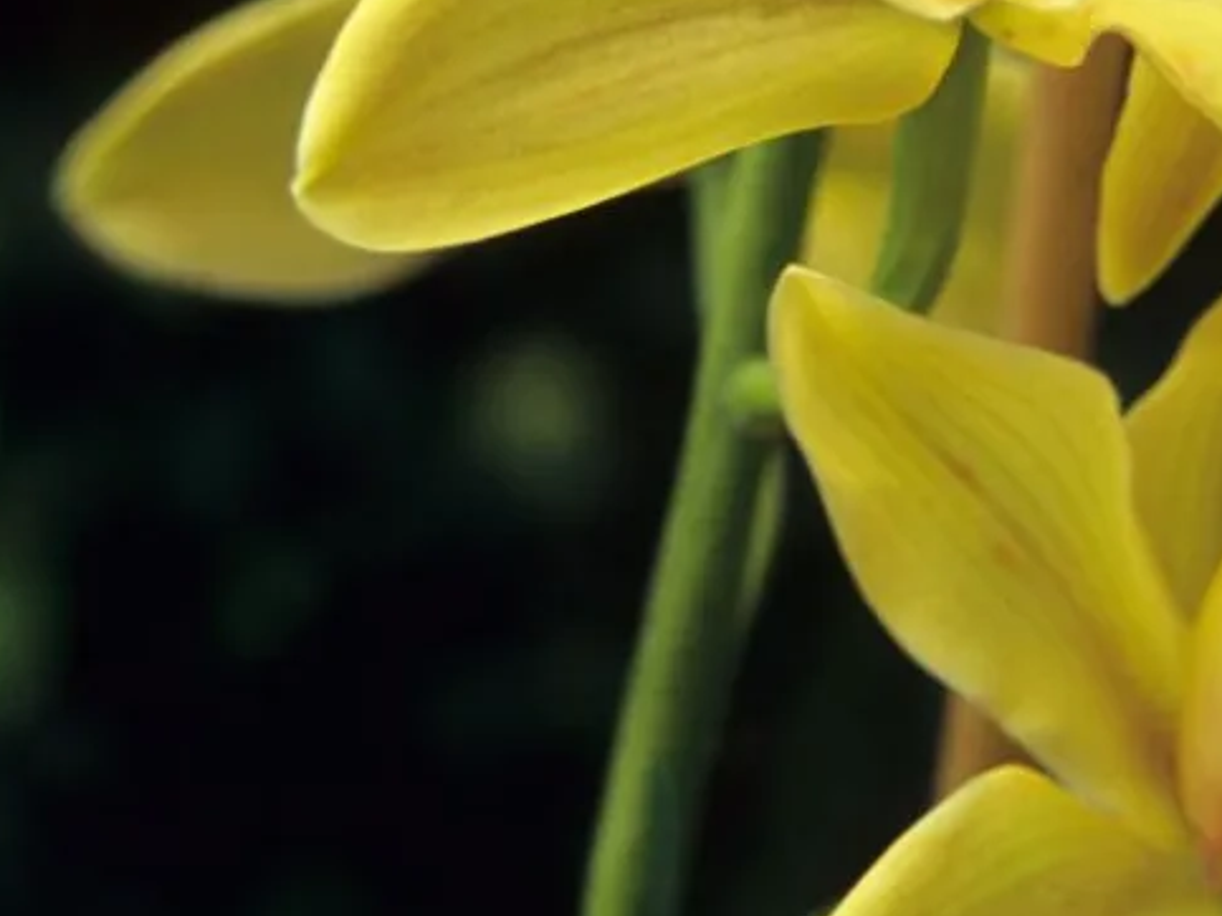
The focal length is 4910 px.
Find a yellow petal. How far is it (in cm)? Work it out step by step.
Pixel: (588, 44)
Edge pixels: (304, 122), (950, 34)
Apparent size = √((950 − 304)² + (122 − 34)²) = 652 px
True size ≈ 4.1 cm
Depth = focal length × true size ÷ apparent size = 4910 × 4.1 ÷ 652 = 30.9 cm
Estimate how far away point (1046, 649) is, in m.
0.352
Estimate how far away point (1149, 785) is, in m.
0.359
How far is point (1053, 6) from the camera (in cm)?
31.0
